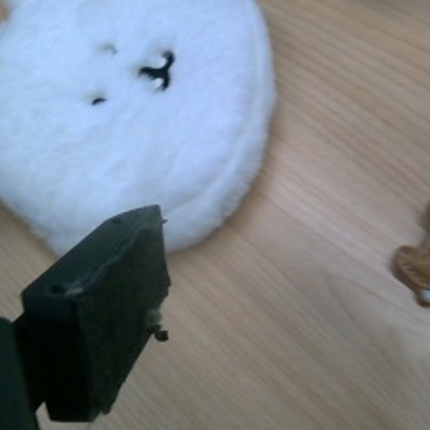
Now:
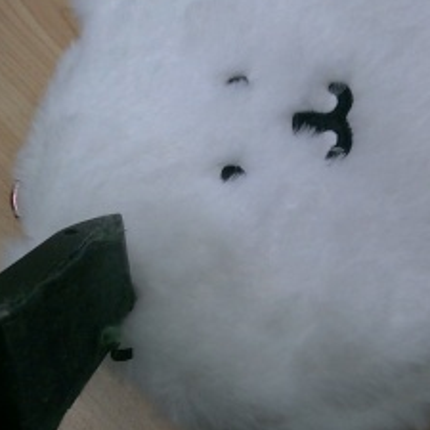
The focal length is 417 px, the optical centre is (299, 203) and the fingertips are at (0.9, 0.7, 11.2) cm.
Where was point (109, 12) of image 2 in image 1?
[28, 5]
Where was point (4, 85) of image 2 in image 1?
out of view
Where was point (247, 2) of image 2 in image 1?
[117, 3]
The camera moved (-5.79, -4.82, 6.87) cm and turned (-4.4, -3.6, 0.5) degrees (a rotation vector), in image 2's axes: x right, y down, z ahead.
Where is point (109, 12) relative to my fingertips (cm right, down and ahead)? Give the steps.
In image 1: (28, 5)
Lens distortion: small
Corrected for the turn = (28, 5) rotated by (4.4, 3.6, -0.5) degrees = (52, -25)
Disparity in x = 52 - 109 = -57 px
Pixels from centre = 52 - 299 = -247 px
Depth = (focal length * move right - pixels from centre * move ahead) / disparity = (417 * (-5.79) - (-247) * 6.87) / (-57) = (-2414.43 - (-1696.89)) / (-57) = -717.54 / (-57) = 12.6 cm
Right of the camera = (x - centre x) * depth / focal length = (109 - 299) * 12.6 / 417 = -5.7 cm
Down from the camera = (y - centre y) * depth / focal length = (12 - 203) * 12.6 / 417 = -5.8 cm
From the fingertips = (right, down, depth) - fingertips = (-5.7, -5.8, 12.6) - (0.9, 0.7, 11.2) = (-6.6, -6.5, 1.4) cm
Between the fingers? no
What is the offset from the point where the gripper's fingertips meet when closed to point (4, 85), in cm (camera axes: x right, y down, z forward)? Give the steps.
In image 1: out of view, so can't triangulate
Depth: about 15.5 cm
Right of the camera: about -11.1 cm
Down from the camera: about -4.5 cm
From the fingertips = (right, down, depth) - fingertips = (-11.1, -4.5, 15.5) - (0.9, 0.7, 11.2) = (-12.0, -5.2, 4.3) cm
Between the fingers? no
